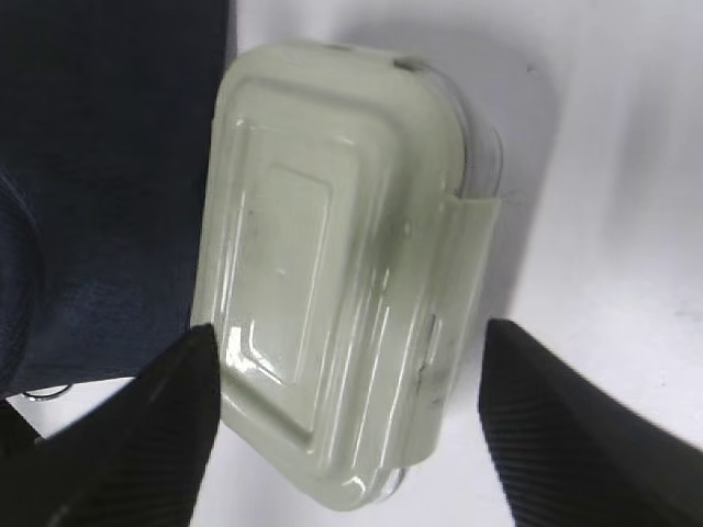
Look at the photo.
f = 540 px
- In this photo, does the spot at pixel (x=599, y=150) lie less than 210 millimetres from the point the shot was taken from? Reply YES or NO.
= YES
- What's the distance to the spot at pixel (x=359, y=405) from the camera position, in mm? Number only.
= 158
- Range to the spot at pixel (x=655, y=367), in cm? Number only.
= 15.6
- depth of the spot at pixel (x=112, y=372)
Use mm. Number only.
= 266
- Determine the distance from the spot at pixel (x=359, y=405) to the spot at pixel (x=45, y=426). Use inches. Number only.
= 17.9
